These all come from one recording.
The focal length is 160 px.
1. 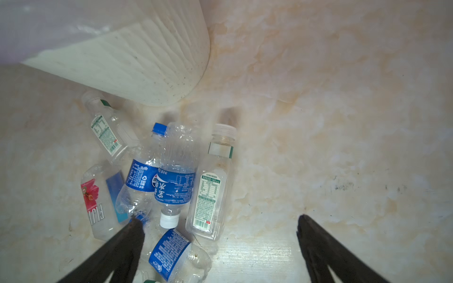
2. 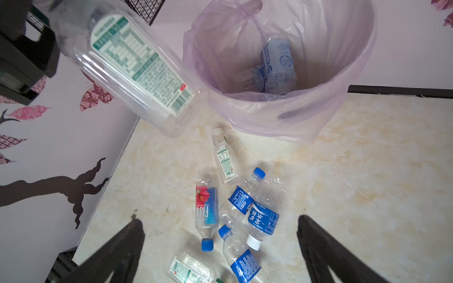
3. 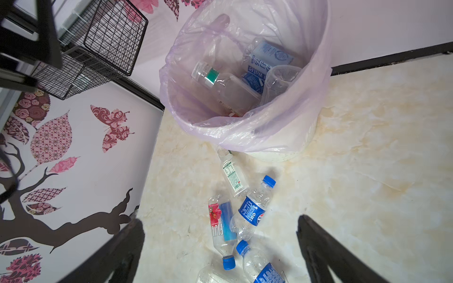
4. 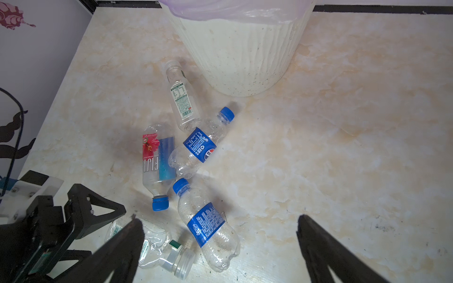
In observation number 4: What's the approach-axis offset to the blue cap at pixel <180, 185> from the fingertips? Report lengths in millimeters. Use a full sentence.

The remaining forward travel before the fingers are even with the blue cap at pixel <180, 185> is 172mm.

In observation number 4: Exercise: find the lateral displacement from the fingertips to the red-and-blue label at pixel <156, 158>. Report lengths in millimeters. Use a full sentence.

In the left-right direction, the red-and-blue label at pixel <156, 158> is displaced from the claw by 122mm to the left.

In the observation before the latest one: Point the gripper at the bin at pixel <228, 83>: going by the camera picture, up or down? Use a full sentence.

For the jaws to point directly at the bin at pixel <228, 83>, the camera frame direction is up.

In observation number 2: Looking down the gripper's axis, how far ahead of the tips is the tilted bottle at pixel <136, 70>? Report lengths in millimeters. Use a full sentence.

Along the tool axis, the tilted bottle at pixel <136, 70> sits beyond the tool tip by 71mm.

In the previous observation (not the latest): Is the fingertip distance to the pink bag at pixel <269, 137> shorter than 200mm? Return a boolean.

true

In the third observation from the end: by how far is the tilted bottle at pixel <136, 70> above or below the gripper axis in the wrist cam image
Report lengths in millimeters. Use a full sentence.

The vertical component of the tilted bottle at pixel <136, 70>'s offset from the gripper axis, in the wrist image, is 73mm up.

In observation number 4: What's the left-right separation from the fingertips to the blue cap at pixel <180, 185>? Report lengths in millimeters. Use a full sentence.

The lateral shift required before the jaws line up with the blue cap at pixel <180, 185> is 73mm to the left.

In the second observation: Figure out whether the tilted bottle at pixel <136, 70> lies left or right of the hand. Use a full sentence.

In the photo, the tilted bottle at pixel <136, 70> is found to the left of the gripper.

